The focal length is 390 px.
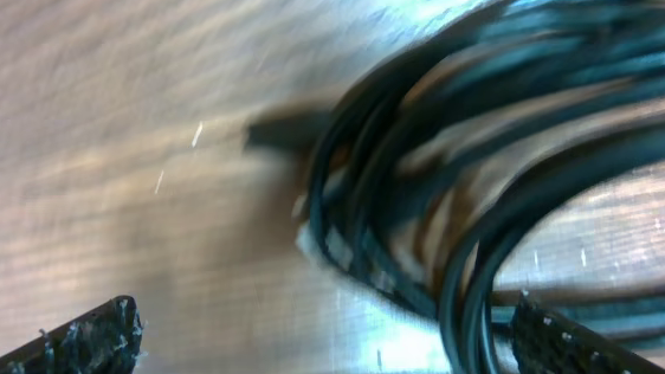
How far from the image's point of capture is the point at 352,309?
12.1 cm

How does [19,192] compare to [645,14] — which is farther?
[19,192]

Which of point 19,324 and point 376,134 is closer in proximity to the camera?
point 376,134

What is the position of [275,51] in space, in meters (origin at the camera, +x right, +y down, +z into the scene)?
(-0.016, -0.037, 0.105)

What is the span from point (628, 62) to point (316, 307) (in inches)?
4.29

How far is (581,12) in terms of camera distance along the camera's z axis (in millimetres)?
95

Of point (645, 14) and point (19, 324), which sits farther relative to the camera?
point (19, 324)

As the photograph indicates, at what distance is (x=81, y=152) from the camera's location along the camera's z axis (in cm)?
11.7

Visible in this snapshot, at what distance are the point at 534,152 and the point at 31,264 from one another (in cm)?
16.2

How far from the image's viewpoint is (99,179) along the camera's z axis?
119mm

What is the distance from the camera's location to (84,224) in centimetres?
12.3

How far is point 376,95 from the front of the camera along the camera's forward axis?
0.340 ft

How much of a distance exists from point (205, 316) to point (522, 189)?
0.343 ft

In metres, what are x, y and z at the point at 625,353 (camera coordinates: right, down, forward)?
(0.052, 0.029, 0.068)

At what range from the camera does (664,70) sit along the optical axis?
9.7 cm

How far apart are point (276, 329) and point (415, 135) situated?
0.076 meters

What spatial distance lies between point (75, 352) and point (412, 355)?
9.2 cm

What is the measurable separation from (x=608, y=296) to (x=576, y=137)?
0.049m

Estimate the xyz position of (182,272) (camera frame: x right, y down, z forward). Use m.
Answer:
(-0.048, 0.028, 0.124)

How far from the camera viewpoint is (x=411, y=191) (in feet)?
0.362

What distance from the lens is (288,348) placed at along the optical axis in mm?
126
